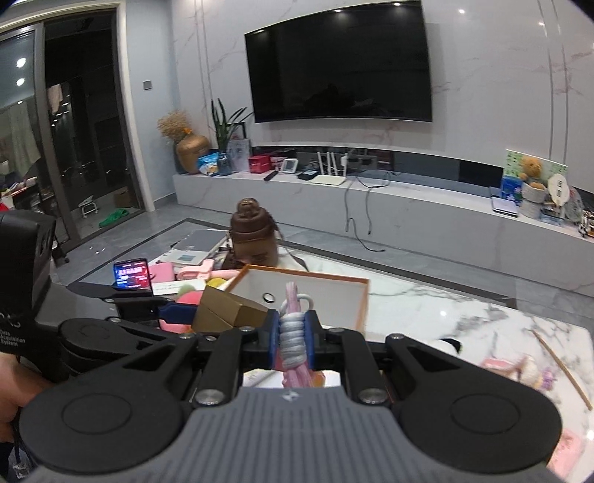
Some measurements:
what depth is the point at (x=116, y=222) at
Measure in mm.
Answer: Approximately 2383 mm
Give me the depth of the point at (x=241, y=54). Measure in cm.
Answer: Approximately 168.2 cm
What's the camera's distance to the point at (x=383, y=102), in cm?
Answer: Approximately 128.7 cm
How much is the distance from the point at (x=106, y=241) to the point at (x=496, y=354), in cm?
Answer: Approximately 261.9 cm
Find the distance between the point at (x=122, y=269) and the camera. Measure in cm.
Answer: Approximately 43.8 cm
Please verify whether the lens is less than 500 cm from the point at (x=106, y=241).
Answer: Yes
